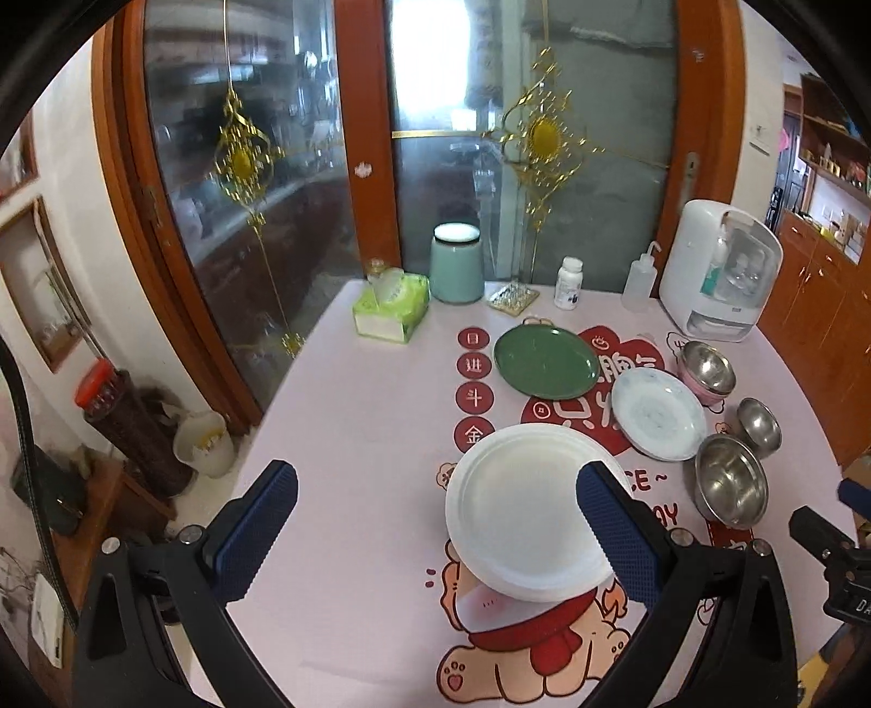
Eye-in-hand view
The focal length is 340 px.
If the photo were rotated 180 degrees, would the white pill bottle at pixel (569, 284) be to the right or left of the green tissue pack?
left
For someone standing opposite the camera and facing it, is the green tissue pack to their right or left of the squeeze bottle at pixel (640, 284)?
right
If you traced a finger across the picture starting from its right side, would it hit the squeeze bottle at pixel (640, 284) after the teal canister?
no
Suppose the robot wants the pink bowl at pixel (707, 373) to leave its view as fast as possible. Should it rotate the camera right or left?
left
